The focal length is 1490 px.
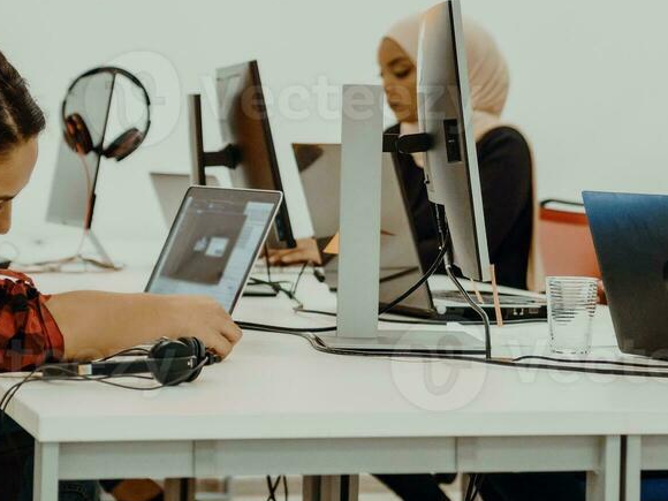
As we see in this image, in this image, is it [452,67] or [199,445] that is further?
[452,67]

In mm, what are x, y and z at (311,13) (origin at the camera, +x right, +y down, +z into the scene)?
(-79, -829, 5197)

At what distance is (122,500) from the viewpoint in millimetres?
3894

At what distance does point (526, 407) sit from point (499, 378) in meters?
0.22

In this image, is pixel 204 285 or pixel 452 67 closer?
pixel 452 67

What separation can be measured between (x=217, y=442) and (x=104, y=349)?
0.28 meters

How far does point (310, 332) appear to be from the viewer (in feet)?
7.53

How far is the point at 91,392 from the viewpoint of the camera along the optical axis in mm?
1647

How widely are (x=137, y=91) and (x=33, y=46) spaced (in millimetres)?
482

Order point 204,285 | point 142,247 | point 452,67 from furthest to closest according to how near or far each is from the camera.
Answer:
point 142,247 > point 204,285 > point 452,67

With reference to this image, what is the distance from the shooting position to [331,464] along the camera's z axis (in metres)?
1.55

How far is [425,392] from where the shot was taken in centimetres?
169

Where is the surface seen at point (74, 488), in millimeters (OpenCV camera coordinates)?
(-355, 326, 2111)

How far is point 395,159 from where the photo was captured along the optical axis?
2.37 metres

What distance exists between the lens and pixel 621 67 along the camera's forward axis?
528 cm

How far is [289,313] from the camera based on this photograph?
2599 mm

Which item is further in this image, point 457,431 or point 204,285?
point 204,285

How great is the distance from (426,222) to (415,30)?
579 millimetres

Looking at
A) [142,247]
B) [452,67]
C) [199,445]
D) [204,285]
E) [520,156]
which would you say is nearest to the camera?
[199,445]

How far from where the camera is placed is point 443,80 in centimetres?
200

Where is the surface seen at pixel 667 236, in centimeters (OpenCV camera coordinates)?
(41, -2, 184)

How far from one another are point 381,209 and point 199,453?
2.95 feet

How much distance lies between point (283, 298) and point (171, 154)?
2474mm
